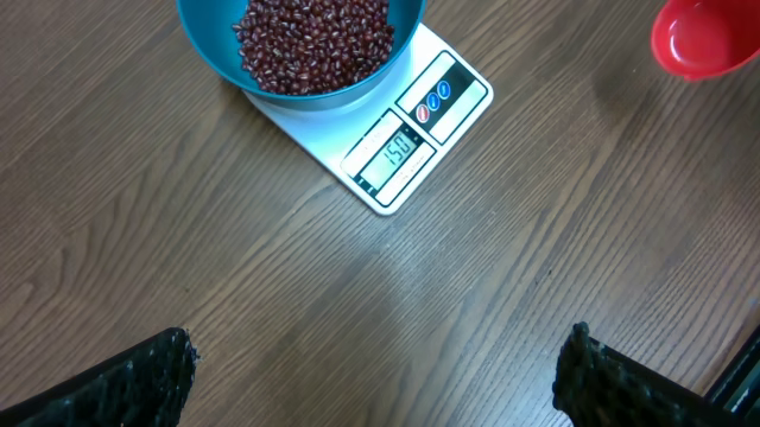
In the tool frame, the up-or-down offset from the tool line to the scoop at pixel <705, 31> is 7.0 cm up.
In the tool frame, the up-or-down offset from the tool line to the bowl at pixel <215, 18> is 7.8 cm up.
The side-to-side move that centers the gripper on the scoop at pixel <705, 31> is 23.0 cm to the right.
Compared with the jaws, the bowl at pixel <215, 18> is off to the left.
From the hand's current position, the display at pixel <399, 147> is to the right.
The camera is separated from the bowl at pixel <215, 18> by 28.5 cm.
